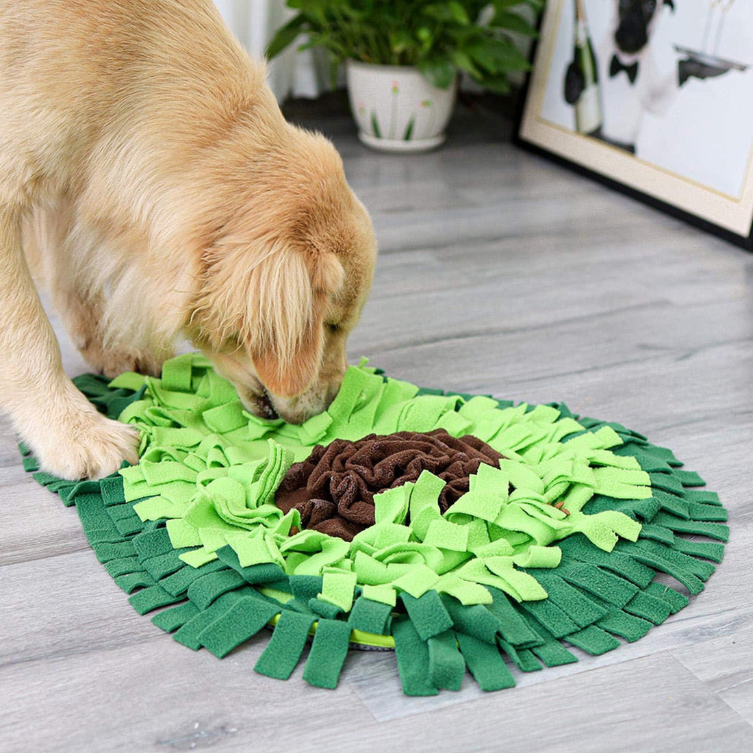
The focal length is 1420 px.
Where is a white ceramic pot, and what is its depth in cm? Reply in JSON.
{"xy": [398, 107], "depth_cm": 243.6}
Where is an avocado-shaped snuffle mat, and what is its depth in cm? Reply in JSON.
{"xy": [393, 528], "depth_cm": 125.7}
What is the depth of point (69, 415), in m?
1.396
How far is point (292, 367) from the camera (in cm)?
132.5
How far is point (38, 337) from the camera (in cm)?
139.5
